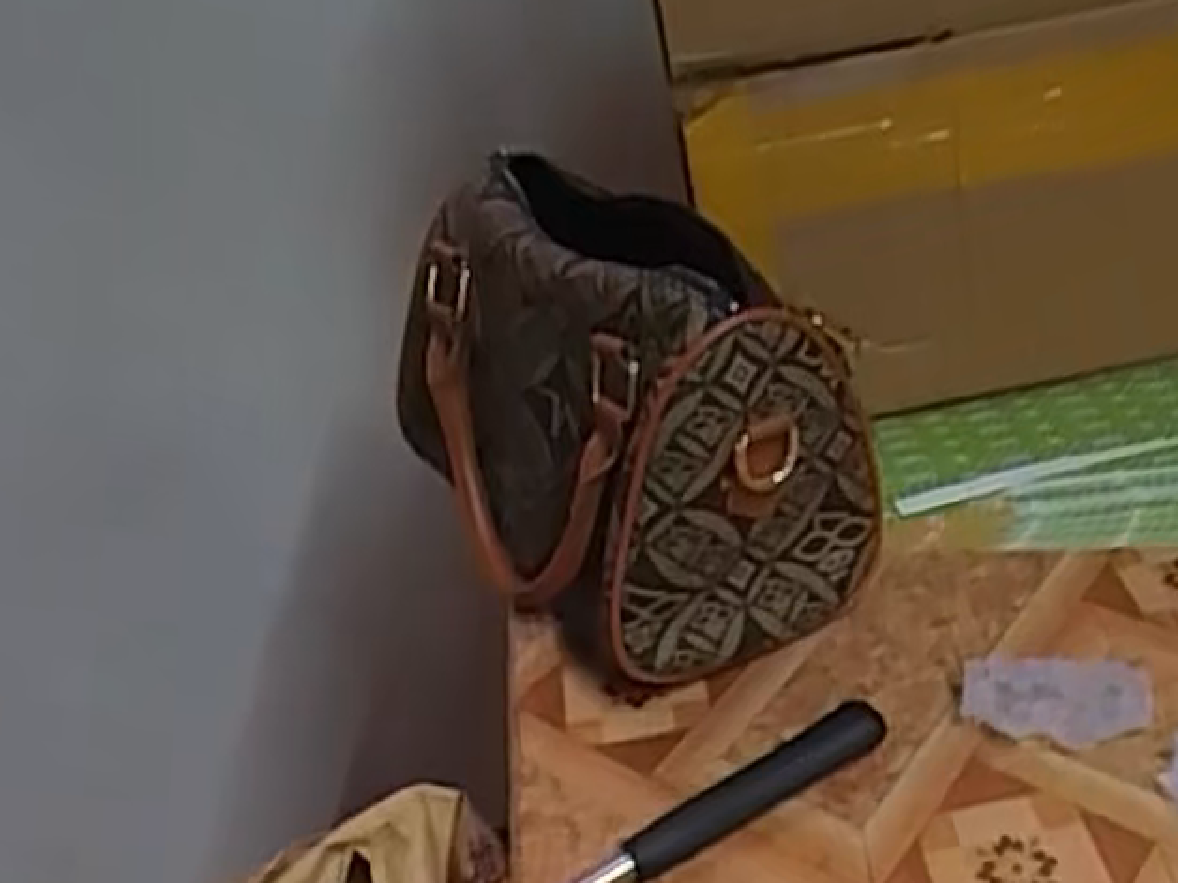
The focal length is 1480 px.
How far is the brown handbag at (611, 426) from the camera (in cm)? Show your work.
Endpoints: (428, 229), (850, 606)
Physical size ≈ 24.7 cm
Size in the image = √((850 - 428)² + (606 - 229)²) = 566 px
Distance = focal length × physical size / size in the image = 1480 × 24.7 / 566 = 64.6 cm
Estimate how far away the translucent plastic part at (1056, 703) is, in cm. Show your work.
Endpoints: (959, 700), (1153, 706)
Physical size ≈ 7.4 cm
Size in the image = √((1153 - 959)² + (706 - 700)²) = 194 px
Distance = focal length × physical size / size in the image = 1480 × 7.4 / 194 = 56.5 cm
